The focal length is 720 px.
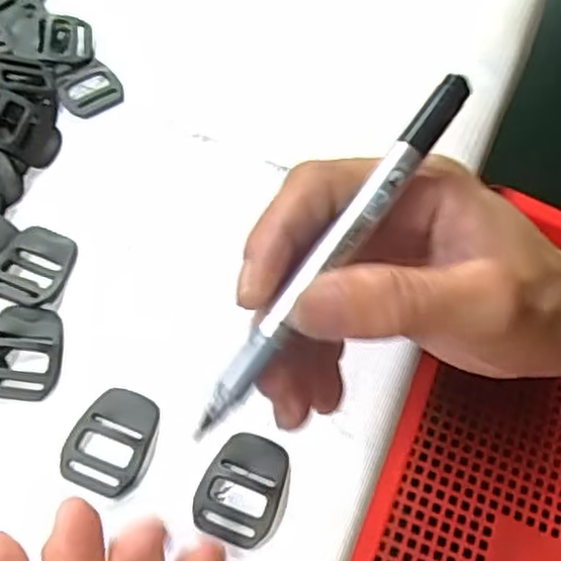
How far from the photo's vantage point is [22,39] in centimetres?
36.1

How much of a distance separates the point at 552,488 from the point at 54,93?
1.129 ft

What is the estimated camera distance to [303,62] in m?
1.130

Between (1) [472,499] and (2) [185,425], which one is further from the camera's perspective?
(1) [472,499]

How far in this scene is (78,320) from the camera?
30.0cm

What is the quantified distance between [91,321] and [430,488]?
21.1 centimetres

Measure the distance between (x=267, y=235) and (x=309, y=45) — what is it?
0.987 metres

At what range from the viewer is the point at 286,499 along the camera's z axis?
0.865ft

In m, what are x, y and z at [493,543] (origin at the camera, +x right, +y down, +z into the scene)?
(0.116, 0.143, 0.390)

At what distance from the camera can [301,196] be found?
19.6 centimetres

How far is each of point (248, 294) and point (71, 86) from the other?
0.706 ft

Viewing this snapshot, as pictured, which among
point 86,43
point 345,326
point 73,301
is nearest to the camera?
point 345,326

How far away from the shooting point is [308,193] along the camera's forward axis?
19.6cm

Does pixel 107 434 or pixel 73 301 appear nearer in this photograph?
pixel 107 434

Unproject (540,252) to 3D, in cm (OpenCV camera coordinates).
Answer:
(7.6, -0.8, 20.7)

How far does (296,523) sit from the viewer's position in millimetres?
261

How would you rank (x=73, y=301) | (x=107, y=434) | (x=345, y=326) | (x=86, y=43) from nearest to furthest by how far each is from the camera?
(x=345, y=326) → (x=107, y=434) → (x=73, y=301) → (x=86, y=43)

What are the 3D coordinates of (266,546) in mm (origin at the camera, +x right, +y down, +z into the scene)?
(-5, 94, 256)

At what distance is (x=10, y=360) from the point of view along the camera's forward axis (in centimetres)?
28.9

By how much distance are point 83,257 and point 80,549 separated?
14.8cm

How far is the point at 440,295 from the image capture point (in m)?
0.186

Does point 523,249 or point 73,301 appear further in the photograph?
point 73,301

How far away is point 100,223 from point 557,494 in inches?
11.55
